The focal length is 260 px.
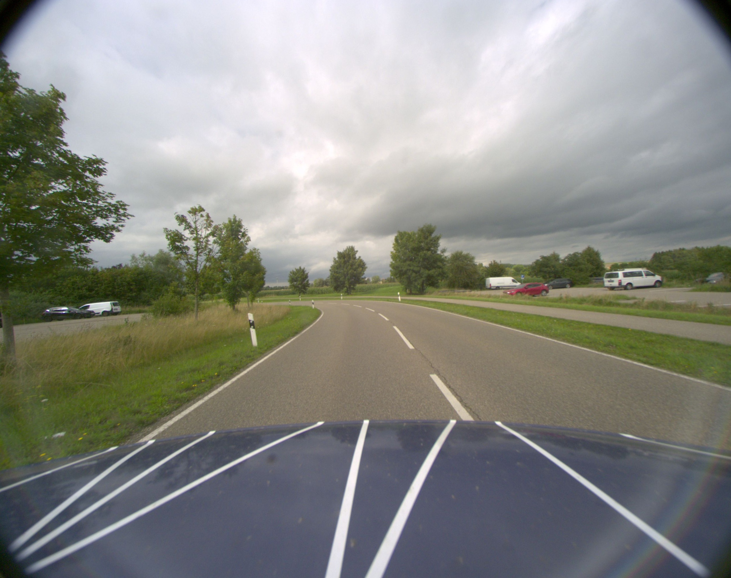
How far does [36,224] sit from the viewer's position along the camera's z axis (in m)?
5.31

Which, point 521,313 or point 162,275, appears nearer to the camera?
point 521,313

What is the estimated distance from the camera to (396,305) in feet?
75.9

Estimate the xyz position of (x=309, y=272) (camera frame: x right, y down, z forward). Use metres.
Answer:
(-15.79, -5.22, 70.75)

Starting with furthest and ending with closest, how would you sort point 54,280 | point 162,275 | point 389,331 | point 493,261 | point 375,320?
point 493,261, point 162,275, point 375,320, point 389,331, point 54,280

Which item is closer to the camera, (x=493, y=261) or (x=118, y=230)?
(x=118, y=230)

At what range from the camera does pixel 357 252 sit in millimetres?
58131

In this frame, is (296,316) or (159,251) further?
(159,251)

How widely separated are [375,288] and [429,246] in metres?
25.8

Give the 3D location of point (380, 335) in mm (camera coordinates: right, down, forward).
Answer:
(479, 1537, 9122)

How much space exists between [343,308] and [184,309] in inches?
535

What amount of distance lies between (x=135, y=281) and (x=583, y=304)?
56.9m

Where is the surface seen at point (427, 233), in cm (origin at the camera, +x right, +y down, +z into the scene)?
(961, -928, 4085)

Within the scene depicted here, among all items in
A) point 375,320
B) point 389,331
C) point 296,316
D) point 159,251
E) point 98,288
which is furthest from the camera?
point 159,251

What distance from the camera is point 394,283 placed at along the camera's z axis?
73978mm

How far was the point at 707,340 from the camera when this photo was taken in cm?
702

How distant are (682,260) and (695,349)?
61.9m

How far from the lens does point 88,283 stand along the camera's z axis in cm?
3703

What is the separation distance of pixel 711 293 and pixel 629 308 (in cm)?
1192

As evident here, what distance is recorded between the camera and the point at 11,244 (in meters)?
6.32

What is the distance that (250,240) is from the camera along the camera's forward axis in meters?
20.0

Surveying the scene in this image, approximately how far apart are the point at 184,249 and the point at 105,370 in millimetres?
8881

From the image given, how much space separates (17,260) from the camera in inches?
217
